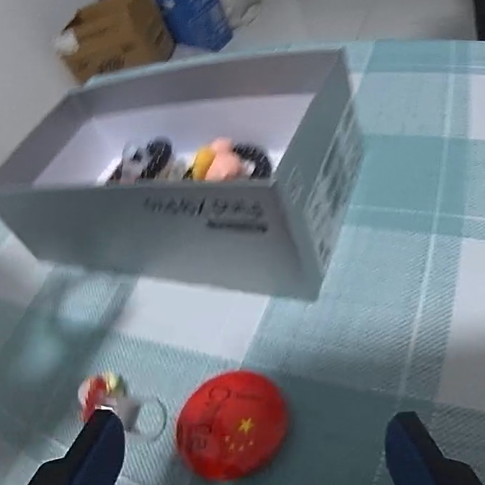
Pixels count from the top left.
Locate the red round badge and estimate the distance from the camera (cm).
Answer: (235, 423), 14.9 cm
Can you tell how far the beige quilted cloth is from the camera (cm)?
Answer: I don't see a beige quilted cloth.
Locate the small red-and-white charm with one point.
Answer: (101, 390)
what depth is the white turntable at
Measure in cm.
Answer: I'd need a view that shows the white turntable, and this one doesn't.
